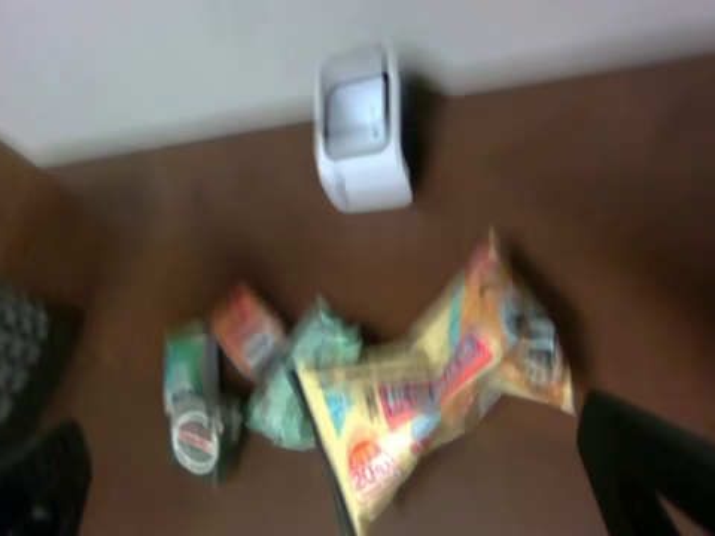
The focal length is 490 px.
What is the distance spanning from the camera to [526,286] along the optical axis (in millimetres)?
404

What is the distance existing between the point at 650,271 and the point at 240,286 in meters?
0.382

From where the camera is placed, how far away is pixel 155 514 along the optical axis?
44.5 centimetres

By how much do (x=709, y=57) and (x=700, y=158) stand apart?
0.346 ft

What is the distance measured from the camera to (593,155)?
0.434 meters

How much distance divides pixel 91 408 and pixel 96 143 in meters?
0.491

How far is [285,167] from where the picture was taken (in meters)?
0.593

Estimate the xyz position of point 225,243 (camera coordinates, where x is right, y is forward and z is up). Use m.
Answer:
(-0.161, 0.576, 0.030)

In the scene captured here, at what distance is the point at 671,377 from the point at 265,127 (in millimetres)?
527

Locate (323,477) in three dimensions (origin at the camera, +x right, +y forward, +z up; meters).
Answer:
(-0.028, 0.397, -0.173)

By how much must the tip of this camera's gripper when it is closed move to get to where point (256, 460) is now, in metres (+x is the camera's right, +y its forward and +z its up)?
(-0.083, 0.333, -0.139)

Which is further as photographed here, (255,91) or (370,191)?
(255,91)

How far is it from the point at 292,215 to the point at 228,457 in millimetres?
267

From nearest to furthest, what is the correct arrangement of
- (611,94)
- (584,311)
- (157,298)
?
(584,311) → (611,94) → (157,298)

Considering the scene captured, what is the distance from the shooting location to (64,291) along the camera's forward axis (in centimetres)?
67.5

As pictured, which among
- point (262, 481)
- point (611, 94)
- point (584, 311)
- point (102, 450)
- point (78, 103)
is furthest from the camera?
point (78, 103)

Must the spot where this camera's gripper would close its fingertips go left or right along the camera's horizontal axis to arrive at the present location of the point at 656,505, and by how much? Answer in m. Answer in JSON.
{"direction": "right", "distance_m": 0.058}

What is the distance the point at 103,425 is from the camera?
0.523 metres

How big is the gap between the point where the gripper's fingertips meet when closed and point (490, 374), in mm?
231

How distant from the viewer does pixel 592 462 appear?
9.3 cm

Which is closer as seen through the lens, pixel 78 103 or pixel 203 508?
pixel 203 508

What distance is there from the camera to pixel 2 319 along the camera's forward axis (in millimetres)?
519

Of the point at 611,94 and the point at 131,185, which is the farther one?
the point at 131,185

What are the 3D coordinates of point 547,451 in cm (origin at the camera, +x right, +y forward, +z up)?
(13.0, 34.4, -12.7)

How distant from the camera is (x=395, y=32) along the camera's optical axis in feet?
1.610

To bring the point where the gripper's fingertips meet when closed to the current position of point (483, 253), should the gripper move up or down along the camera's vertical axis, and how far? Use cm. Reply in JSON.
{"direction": "up", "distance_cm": 4.5}

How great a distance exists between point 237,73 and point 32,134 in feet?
1.673
